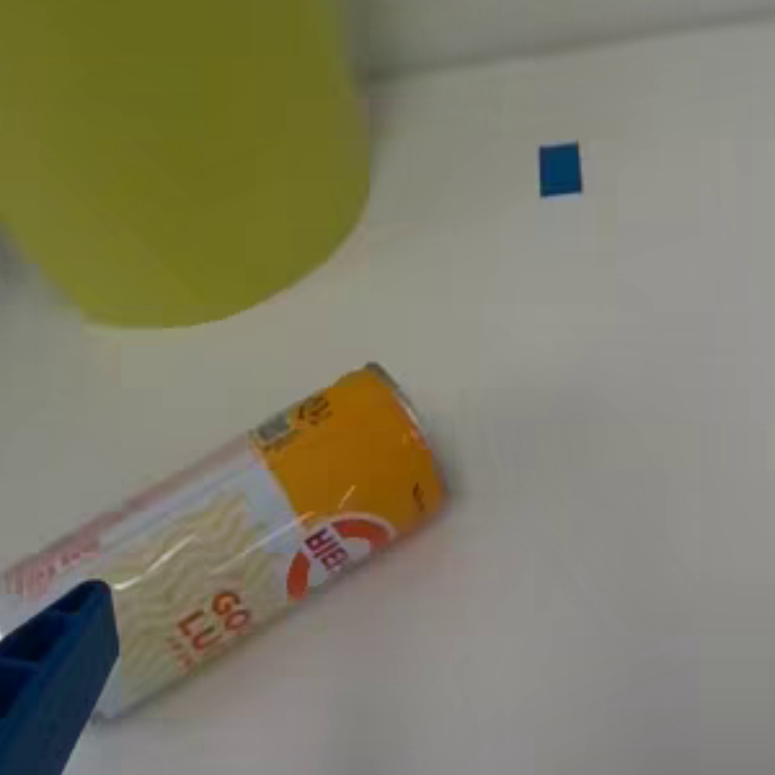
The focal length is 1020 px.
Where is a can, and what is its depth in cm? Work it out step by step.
Pixel: (184, 572)
Endpoints: (172, 476), (259, 625)
Size in pixels = √((259 - 172)² + (625 - 476)²) = 173 px
Actual size ≈ 5.1 cm
Depth = focal length · actual size / size in pixels = 1020 · 5.1 / 173 = 30.1 cm
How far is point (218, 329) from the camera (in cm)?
42.4
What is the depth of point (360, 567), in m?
0.329
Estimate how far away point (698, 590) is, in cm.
30.4
